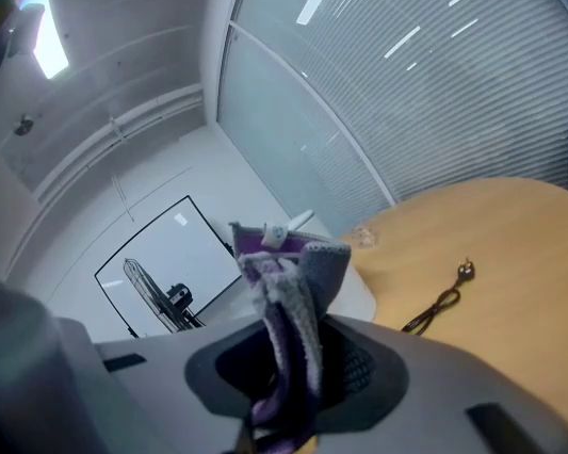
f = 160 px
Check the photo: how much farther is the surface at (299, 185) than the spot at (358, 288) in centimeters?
Roughly 103.3 centimetres
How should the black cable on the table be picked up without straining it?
Lift it gently by the plug or the bundled part, without yanking or sharply bending the cord.
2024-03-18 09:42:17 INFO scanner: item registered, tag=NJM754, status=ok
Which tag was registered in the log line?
The tag is NJM754.
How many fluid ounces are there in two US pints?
Two US pints make 32 US fluid ounces.
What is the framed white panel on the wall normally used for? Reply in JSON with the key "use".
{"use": "writing and drawing on with markers"}
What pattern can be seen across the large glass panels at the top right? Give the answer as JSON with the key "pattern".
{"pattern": "thin parallel stripes"}
